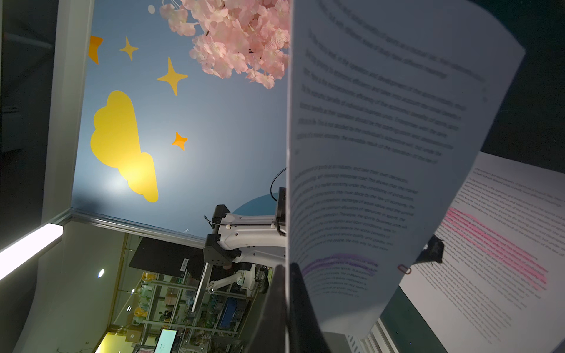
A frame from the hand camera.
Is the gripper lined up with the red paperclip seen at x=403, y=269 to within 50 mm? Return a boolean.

False

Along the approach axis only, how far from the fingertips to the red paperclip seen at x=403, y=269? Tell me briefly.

That'd be 33 mm.

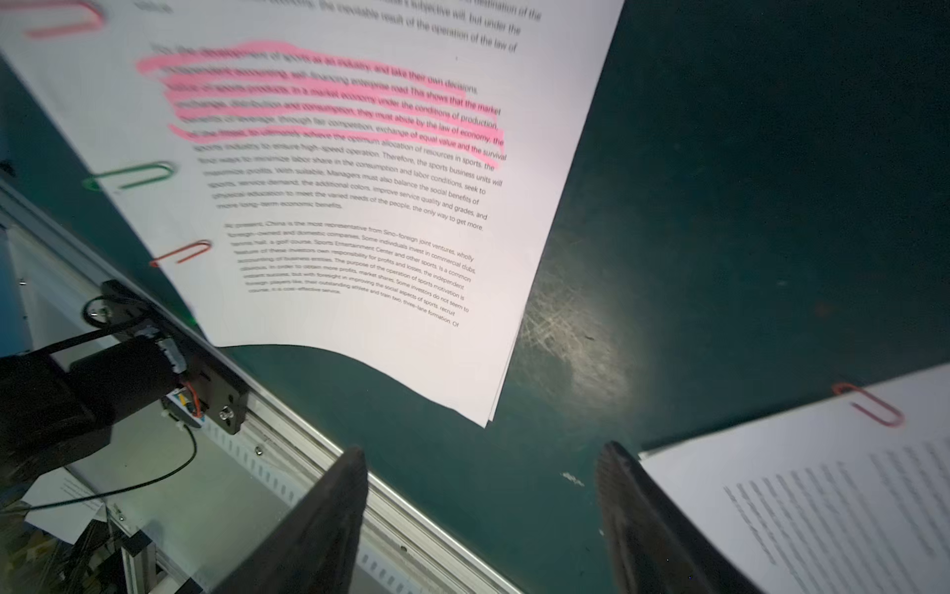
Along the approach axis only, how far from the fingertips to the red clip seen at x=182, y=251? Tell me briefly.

That'd be 214 mm.

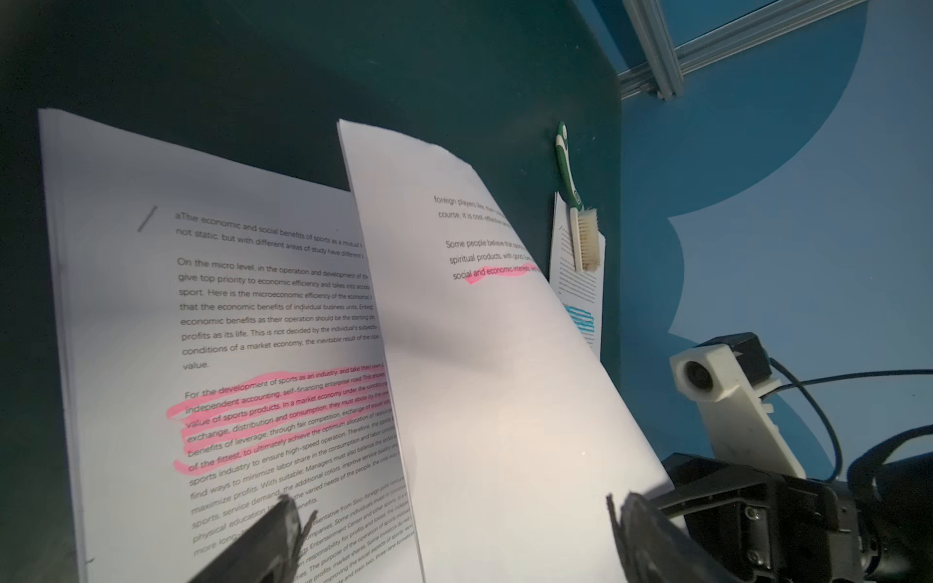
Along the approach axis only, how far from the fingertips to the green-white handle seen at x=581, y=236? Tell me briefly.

That'd be 392 mm.

